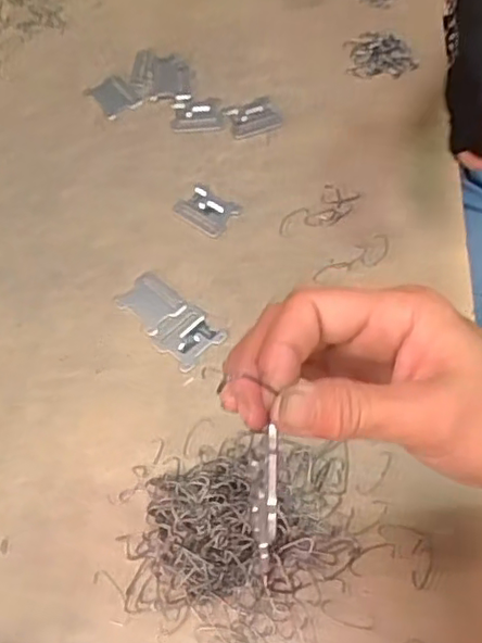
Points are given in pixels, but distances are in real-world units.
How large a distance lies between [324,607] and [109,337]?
0.882 ft

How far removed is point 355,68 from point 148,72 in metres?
0.217

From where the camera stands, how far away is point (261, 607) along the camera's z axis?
0.430 meters

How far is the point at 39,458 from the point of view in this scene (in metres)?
0.483

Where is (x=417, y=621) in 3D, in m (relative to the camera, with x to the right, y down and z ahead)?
(0.120, 0.204, 0.431)

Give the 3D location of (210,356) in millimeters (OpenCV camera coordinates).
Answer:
(-25, 29, 533)

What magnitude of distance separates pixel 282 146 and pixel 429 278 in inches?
7.60

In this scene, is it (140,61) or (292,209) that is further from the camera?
(140,61)

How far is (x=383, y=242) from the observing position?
1.979 ft

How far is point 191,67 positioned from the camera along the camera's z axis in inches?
27.94

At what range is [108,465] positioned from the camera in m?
0.482

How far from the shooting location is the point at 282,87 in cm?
70.9

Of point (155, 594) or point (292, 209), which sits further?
point (292, 209)

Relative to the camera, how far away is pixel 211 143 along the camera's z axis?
66.2 centimetres

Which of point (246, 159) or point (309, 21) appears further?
point (309, 21)

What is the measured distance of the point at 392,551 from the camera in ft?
1.498

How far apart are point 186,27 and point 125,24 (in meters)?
0.067

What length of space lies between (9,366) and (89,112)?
29.1 cm

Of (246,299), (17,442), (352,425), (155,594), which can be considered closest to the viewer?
(352,425)

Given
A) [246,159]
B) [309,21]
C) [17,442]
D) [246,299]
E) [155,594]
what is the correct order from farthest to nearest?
[309,21] → [246,159] → [246,299] → [17,442] → [155,594]

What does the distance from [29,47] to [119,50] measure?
0.094 meters

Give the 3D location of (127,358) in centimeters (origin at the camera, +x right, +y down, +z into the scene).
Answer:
(-9.2, 3.1, 52.9)

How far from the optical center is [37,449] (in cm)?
48.7
